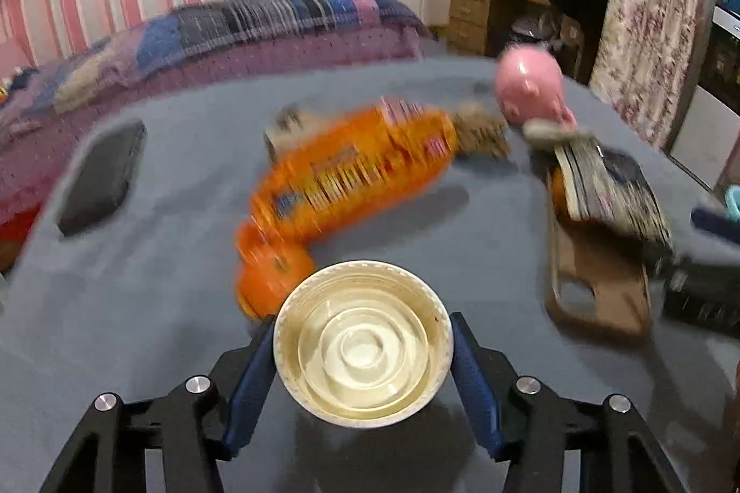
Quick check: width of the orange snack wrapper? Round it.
Around 6 cm, I'd say.
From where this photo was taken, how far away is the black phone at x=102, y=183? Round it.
I'd estimate 23 cm.
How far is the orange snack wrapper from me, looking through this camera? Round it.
The depth is 20 cm.
